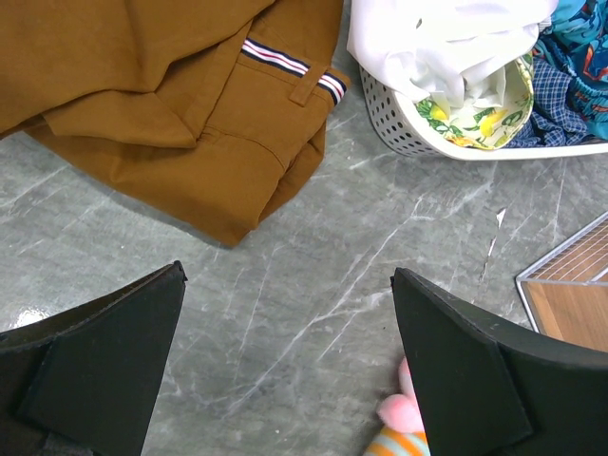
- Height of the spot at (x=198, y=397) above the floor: 0.0 cm.
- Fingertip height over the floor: 18.1 cm.
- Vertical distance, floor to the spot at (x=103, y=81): 9.0 cm.
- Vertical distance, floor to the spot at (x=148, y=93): 6.6 cm.
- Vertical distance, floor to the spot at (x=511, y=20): 13.7 cm.
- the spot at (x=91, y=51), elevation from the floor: 8.6 cm.
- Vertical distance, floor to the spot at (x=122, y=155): 6.1 cm.
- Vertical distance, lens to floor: 32.5 cm.
